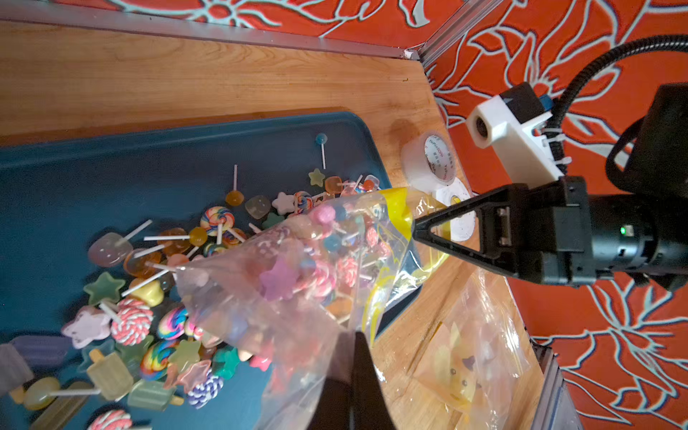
> depth from camera for the dark blue rectangular tray at (111, 167)
Measure in centimeters. Number only. If it isn't there, say 'missing'.
19.5
> Depth estimate for pixel (457, 129), please. Measure in centimeters. Number only.
59.1
